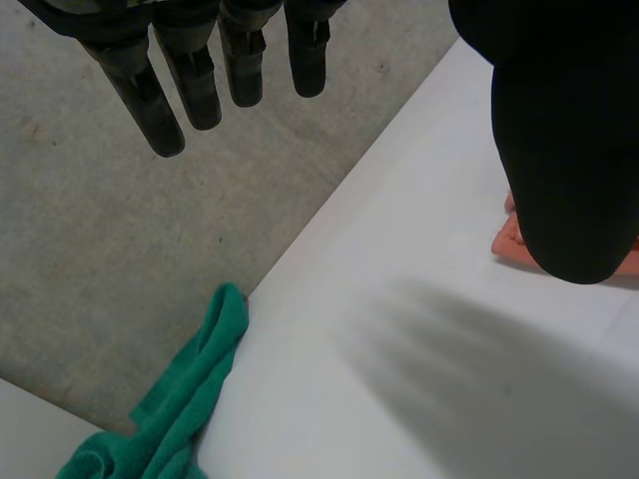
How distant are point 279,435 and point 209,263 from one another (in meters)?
0.38

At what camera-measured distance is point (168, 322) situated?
0.65 meters

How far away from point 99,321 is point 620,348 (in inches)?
26.12

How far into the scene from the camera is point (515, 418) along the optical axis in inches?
7.50

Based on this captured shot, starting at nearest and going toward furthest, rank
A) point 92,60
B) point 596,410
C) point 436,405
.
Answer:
1. point 596,410
2. point 436,405
3. point 92,60

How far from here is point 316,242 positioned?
59.0cm

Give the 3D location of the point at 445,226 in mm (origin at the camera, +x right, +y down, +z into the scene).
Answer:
(111, -15, 348)

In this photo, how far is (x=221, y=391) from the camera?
49.2cm

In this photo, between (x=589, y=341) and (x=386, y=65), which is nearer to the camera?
(x=589, y=341)

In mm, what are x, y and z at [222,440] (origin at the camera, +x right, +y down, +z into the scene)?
(-102, 206, 404)

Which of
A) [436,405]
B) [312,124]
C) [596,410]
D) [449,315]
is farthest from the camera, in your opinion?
[312,124]

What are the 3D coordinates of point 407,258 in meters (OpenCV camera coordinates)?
(0.080, 0.015, 0.360)

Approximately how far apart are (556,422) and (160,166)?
23.72 inches

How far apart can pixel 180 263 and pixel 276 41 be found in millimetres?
400

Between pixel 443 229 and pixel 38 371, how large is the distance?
0.64m

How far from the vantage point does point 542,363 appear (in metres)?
0.20

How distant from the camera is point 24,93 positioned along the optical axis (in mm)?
546

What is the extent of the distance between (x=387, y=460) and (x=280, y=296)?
349 millimetres

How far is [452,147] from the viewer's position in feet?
1.46

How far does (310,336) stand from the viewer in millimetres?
408

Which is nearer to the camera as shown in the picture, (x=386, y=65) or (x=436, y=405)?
(x=436, y=405)

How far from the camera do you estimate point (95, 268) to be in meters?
0.61

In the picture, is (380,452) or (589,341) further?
(380,452)
